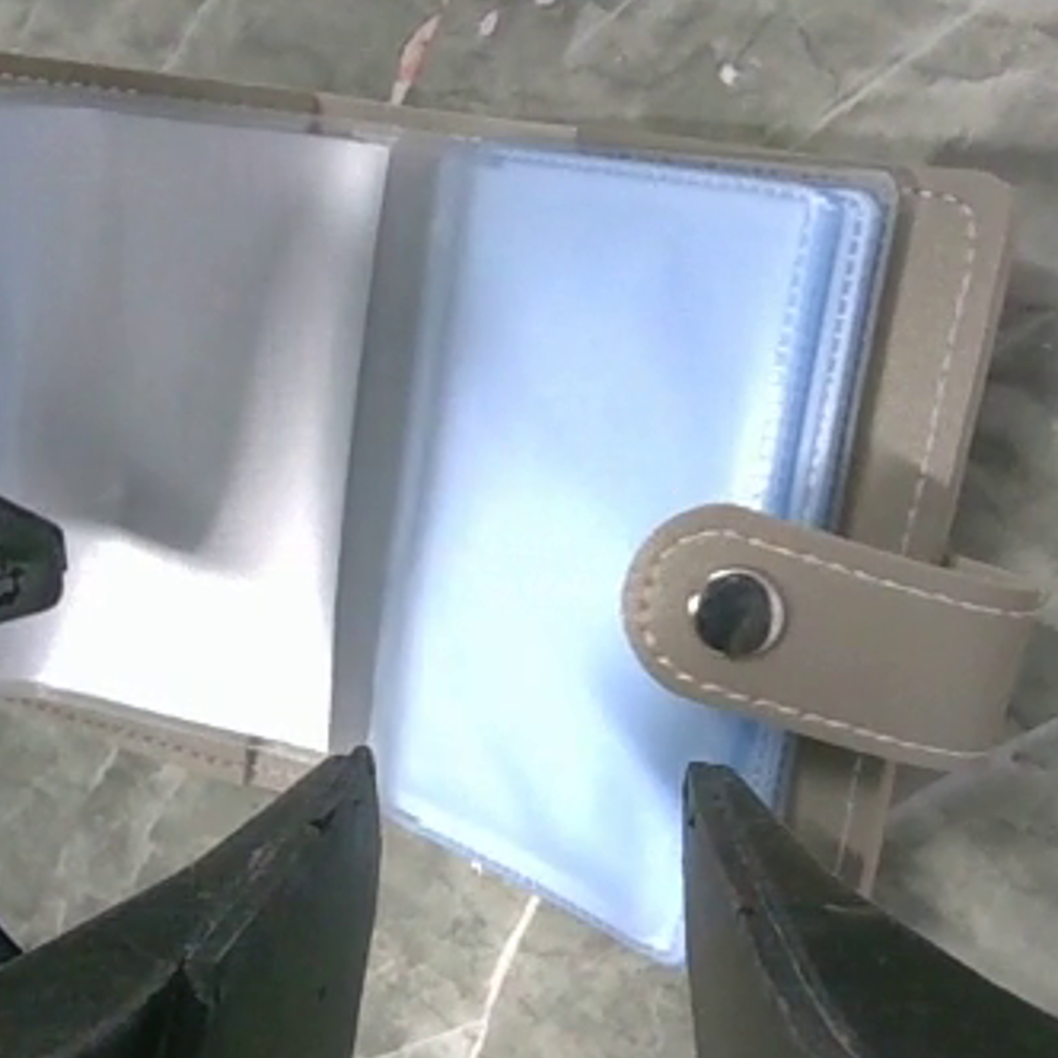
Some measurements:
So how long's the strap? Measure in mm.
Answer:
41 mm.
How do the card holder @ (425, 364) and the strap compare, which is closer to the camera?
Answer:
The strap.
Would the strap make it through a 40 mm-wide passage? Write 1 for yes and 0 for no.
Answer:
1
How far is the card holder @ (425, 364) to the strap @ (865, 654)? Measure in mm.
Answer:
78 mm.
